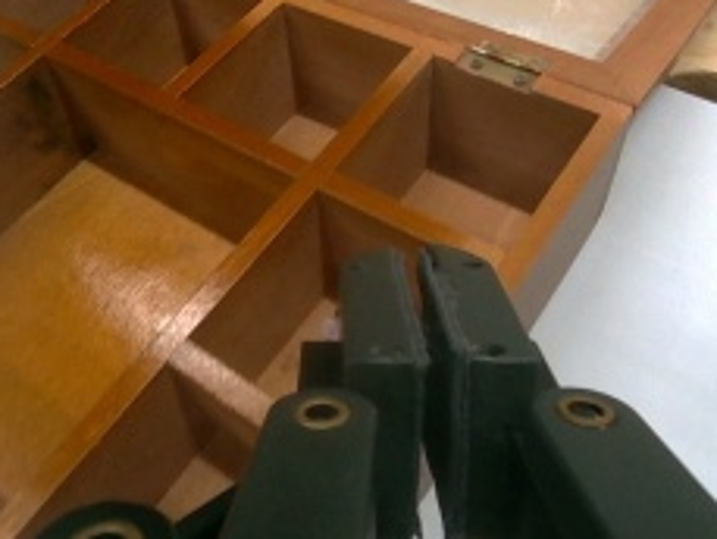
Note to self: check how much farther point (198, 117) is from the camera than the box wall at pixel (577, 195). Use cm.
~3.1 centimeters
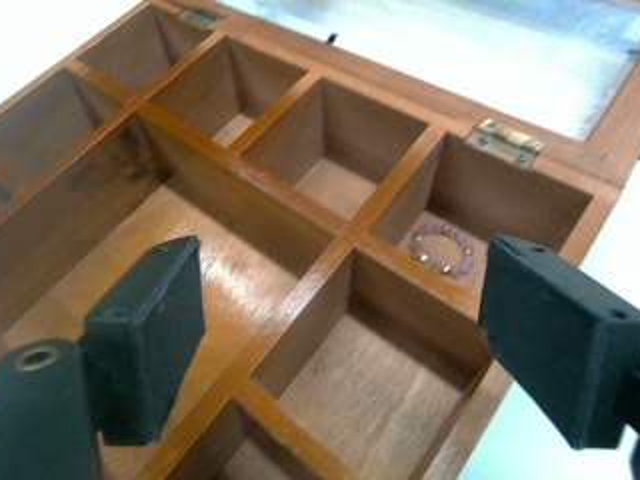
Note to self: check how much farther point (175, 155) is from the camera than point (39, 459). Use cm.
~16.3 centimeters
